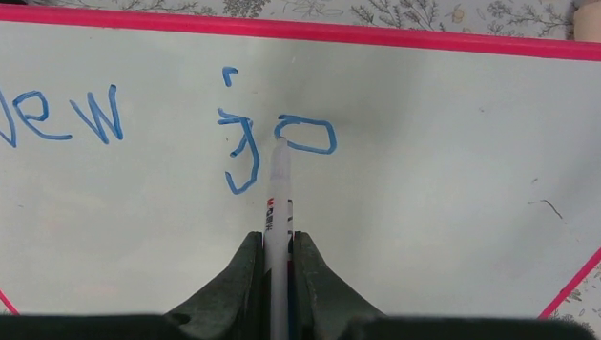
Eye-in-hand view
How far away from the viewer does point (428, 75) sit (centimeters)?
17.6 cm from the camera.

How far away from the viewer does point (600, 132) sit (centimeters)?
Its depth is about 18.9 cm.

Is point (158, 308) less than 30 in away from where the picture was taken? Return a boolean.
True

